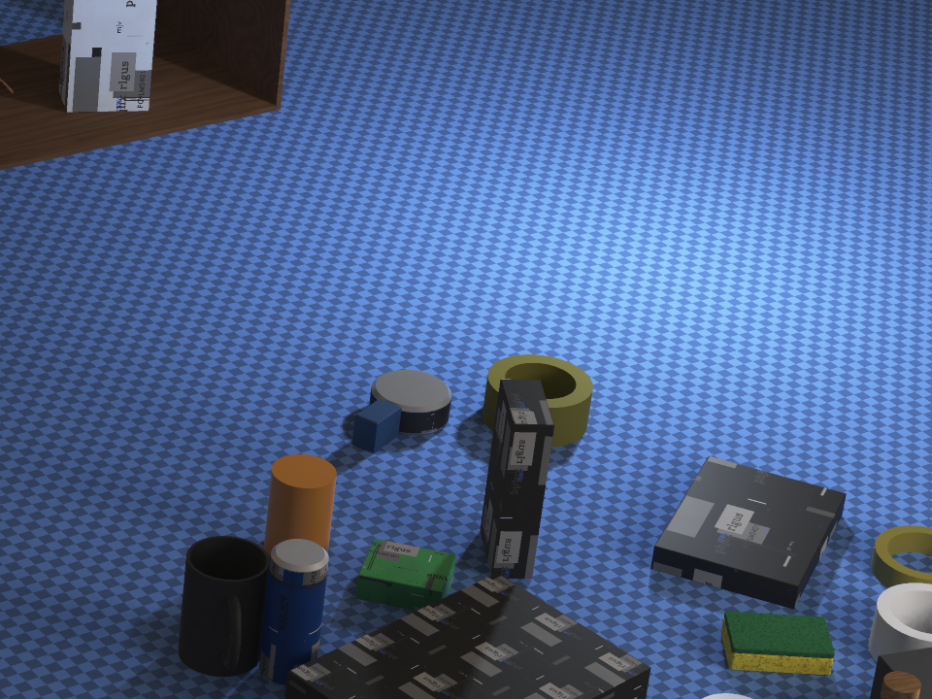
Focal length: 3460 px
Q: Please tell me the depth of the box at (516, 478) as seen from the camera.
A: 3.34 m
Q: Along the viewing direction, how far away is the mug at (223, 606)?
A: 3.16 m
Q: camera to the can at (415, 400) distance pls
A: 3.61 m
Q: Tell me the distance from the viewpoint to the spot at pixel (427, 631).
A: 3.21 m
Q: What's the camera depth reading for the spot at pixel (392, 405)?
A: 3.59 m
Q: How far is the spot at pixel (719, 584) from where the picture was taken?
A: 3.42 m
